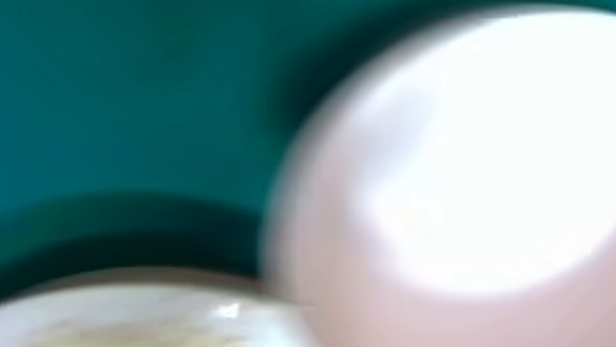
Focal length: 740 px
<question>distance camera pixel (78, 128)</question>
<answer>From the viewpoint of this photo, pixel (78, 128) is 21.2 centimeters away.</answer>
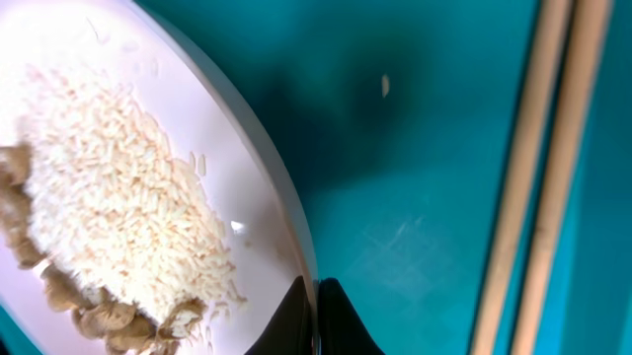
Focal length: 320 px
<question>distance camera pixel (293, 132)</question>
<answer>From the viewpoint of this photo, pixel (293, 132) is 12.1 centimeters away.</answer>
